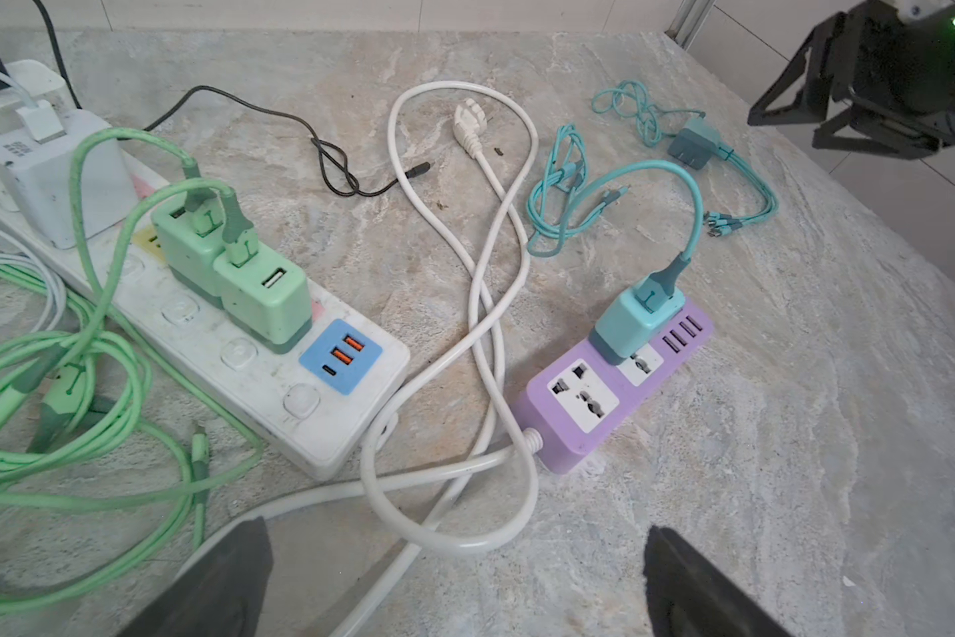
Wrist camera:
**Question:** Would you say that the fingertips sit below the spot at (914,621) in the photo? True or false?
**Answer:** False.

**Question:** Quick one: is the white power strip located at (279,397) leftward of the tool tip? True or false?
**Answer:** True.

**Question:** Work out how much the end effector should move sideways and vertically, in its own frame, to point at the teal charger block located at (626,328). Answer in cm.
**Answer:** Right: 10.1 cm, down: 5.0 cm.

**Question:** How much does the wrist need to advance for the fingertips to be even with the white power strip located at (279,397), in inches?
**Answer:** Approx. 4.7 in.

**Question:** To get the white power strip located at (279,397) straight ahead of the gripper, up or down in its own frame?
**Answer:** Down.

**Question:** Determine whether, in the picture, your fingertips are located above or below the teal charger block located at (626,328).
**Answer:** Below.

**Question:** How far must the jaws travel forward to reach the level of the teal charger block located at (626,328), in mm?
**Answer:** Approx. 158 mm.

